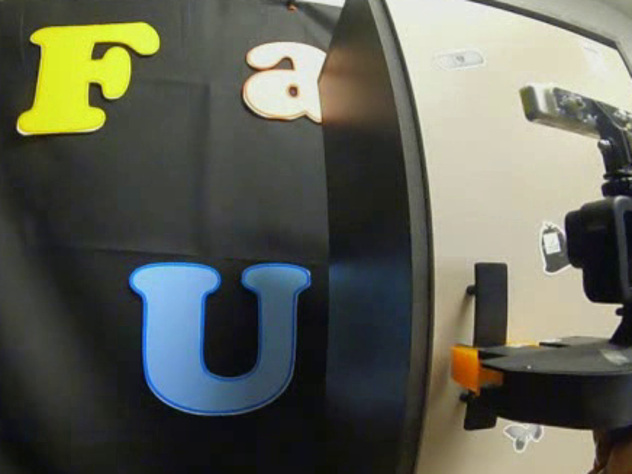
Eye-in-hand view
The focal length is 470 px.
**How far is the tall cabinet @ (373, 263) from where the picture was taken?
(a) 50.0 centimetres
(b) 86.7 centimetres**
(a)

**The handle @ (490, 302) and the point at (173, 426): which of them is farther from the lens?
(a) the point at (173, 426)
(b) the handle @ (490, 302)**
(a)

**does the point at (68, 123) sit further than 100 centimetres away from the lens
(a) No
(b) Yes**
(a)

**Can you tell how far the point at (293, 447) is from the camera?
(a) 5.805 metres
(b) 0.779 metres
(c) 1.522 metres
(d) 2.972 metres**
(b)

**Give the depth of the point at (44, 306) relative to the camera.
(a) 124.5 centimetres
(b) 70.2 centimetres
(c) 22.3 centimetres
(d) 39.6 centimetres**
(b)

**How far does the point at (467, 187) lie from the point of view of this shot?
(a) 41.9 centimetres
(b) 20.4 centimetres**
(a)

